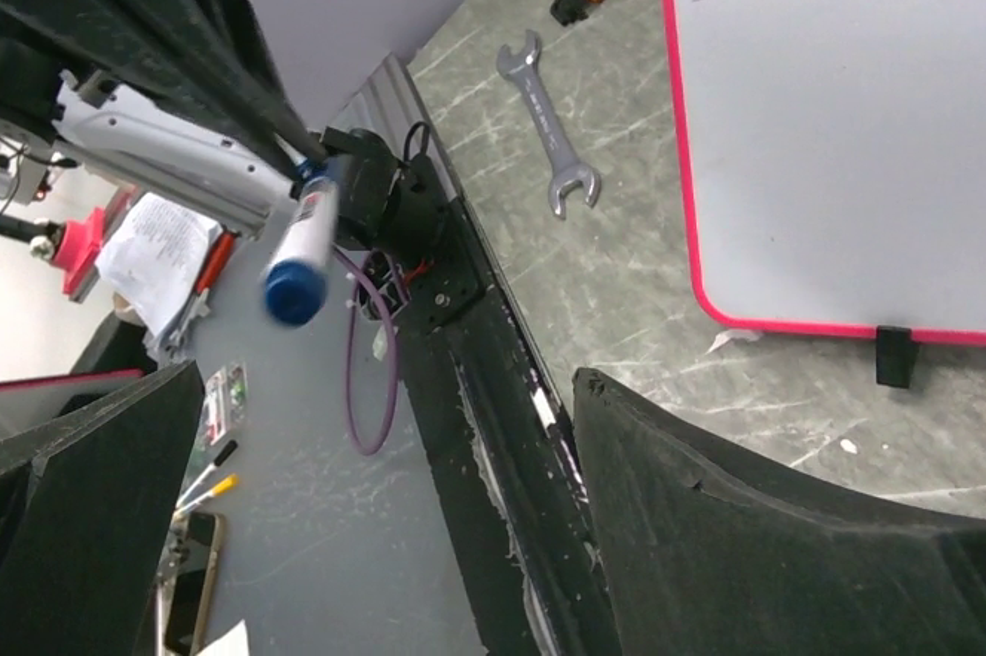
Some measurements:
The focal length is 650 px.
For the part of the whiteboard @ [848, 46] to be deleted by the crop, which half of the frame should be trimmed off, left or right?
Right
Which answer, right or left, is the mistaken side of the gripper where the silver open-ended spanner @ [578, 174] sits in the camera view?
Left
